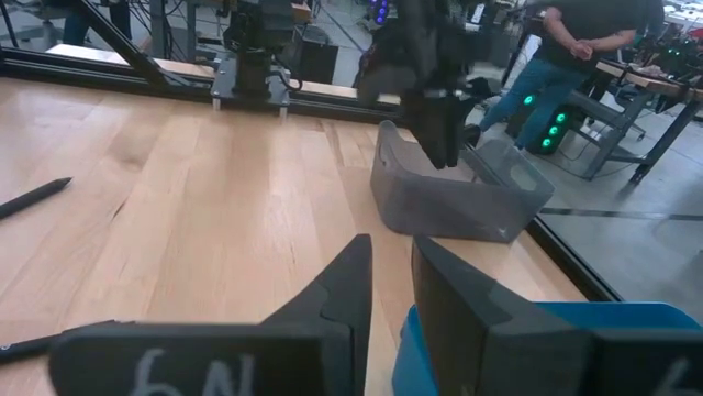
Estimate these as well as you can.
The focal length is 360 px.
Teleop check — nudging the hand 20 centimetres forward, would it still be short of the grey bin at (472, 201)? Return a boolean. True
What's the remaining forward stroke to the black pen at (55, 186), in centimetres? 22.6 centimetres from the fingertips.
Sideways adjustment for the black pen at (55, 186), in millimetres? Probably 298 millimetres left.
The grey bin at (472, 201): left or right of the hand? Right for the grey bin at (472, 201).
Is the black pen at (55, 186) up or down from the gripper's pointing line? Go down.
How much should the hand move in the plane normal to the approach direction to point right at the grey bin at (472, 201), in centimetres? Move 12.1 centimetres right and 8.7 centimetres down.
